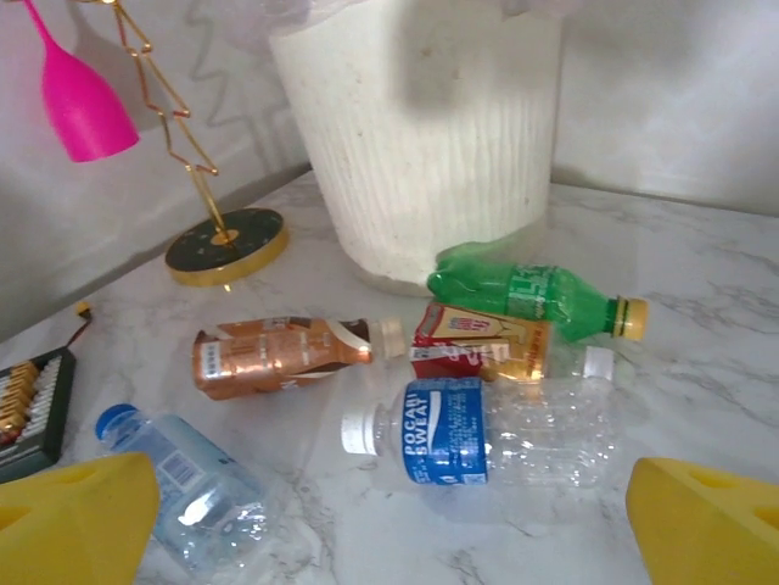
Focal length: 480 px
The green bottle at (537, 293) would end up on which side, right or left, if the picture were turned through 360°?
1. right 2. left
1

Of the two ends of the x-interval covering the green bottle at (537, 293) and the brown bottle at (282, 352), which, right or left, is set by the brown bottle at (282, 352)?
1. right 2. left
2

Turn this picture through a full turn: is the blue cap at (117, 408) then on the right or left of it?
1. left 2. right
1

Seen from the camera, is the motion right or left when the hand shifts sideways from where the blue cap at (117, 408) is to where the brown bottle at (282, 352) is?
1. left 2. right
2

